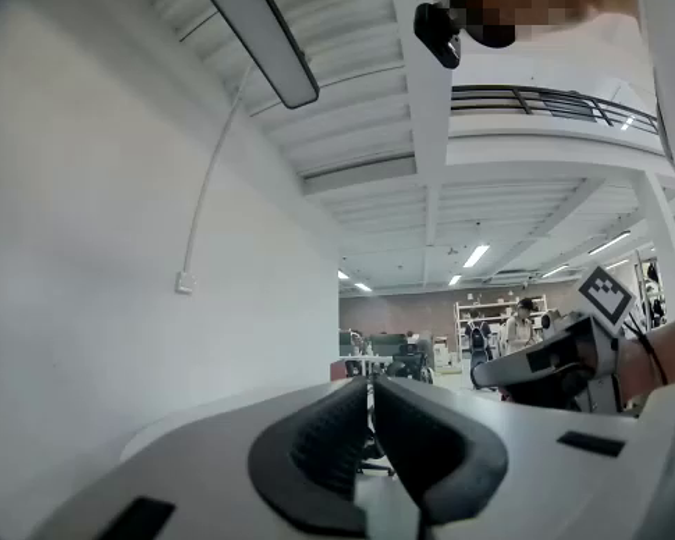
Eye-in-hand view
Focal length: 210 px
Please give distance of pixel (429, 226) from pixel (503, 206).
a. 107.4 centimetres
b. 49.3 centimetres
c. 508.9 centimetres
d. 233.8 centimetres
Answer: a
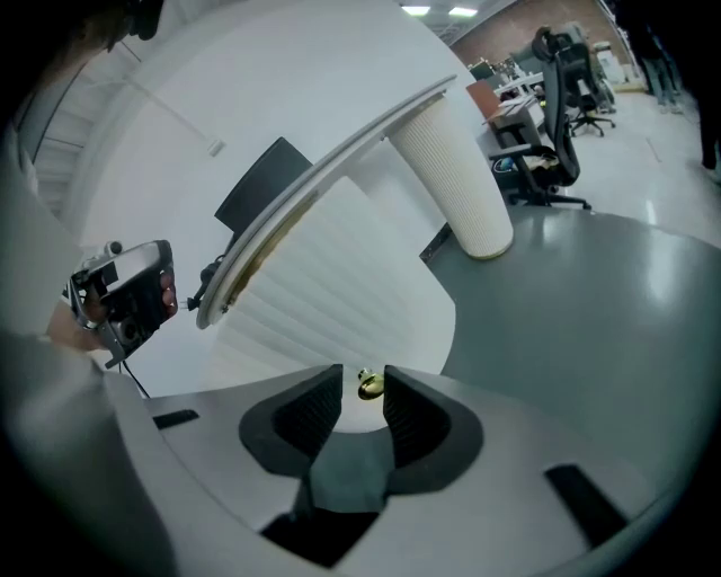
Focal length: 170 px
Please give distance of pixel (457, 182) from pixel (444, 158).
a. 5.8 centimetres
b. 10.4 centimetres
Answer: b
